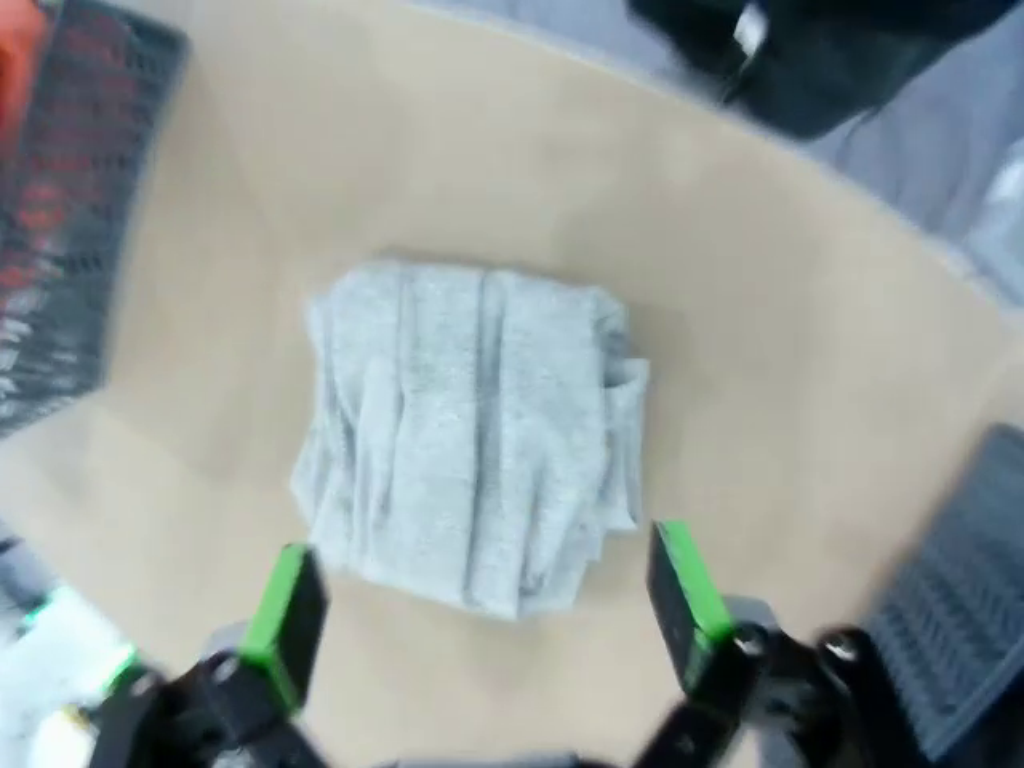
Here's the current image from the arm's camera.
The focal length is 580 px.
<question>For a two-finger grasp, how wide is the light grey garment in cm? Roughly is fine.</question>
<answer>17 cm</answer>
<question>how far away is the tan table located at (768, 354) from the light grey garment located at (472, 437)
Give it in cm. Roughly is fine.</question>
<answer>16 cm</answer>
